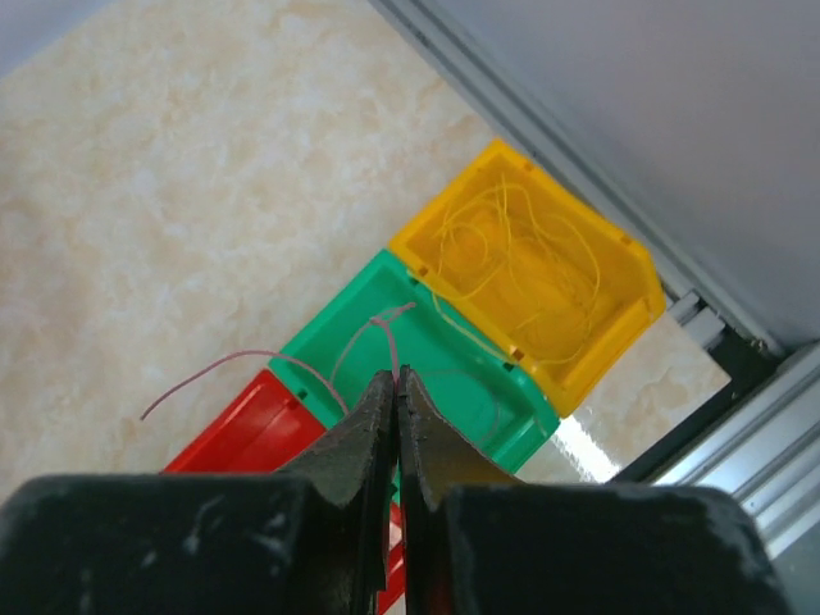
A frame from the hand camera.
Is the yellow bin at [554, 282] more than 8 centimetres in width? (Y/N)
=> Y
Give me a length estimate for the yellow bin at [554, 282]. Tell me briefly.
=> It's 17.8 centimetres long.
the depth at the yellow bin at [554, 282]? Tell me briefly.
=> The camera is 42.3 centimetres from the yellow bin at [554, 282].
